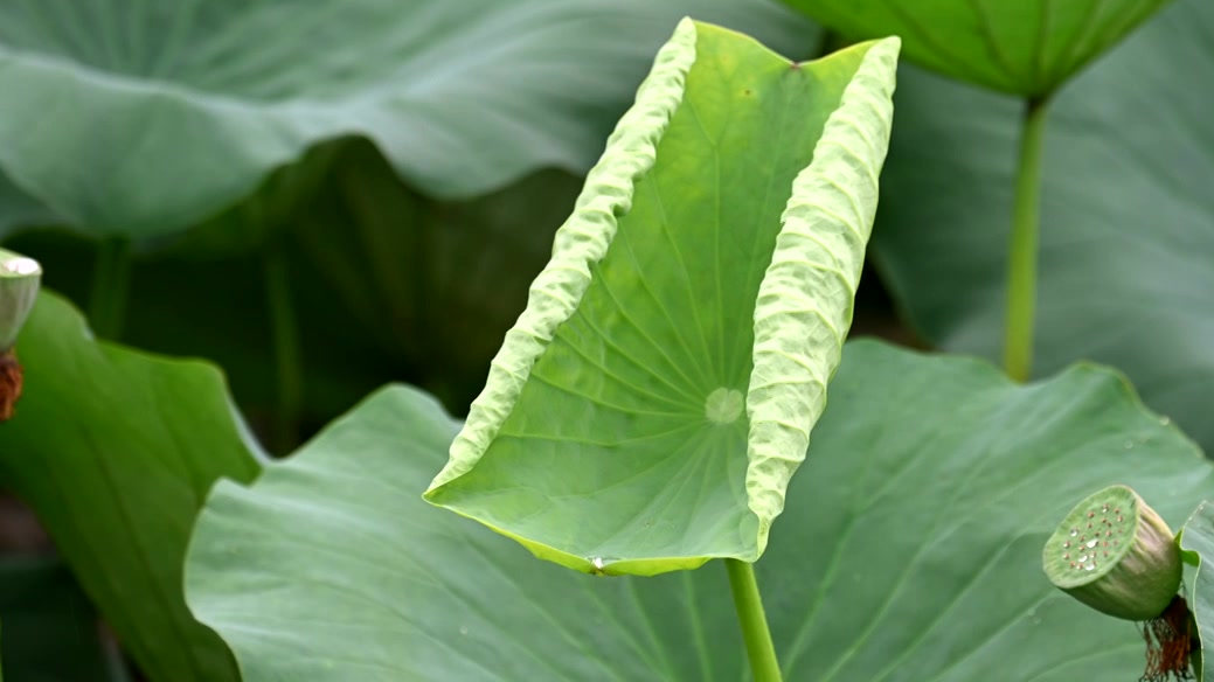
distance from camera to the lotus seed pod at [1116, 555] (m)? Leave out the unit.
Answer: 1.156
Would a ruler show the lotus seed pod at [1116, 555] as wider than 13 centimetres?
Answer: no
